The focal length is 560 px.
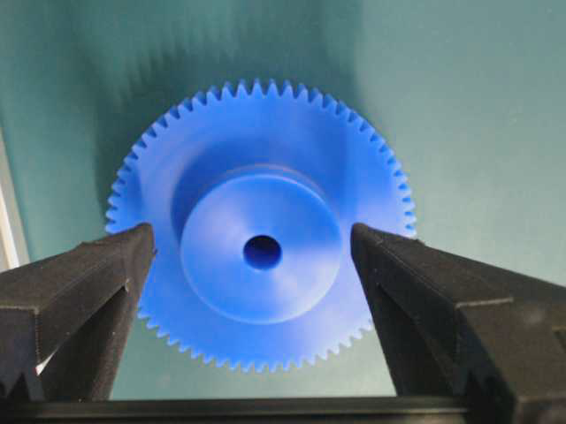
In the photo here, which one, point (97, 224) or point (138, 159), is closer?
point (138, 159)

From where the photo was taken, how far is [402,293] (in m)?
0.125

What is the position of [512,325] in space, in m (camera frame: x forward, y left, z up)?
(0.092, -0.039, -0.019)

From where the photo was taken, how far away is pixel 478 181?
0.652 ft

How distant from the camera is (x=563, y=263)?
0.211 metres

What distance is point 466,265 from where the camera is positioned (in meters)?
0.119

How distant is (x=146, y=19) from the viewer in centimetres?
17.7

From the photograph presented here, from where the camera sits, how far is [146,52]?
18.1 cm

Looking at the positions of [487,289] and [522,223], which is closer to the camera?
[487,289]

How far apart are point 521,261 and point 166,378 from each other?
14.4cm

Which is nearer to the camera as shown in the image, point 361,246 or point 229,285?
point 361,246

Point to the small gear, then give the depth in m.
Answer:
[261, 238], 0.188 m

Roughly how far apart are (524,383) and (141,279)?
10.3 cm

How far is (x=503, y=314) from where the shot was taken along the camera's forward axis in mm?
94

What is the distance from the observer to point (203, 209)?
0.175m

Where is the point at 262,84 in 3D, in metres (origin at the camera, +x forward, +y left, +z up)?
(0.185, 0.003, 0.041)

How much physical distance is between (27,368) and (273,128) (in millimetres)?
108

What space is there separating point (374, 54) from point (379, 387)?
0.130m
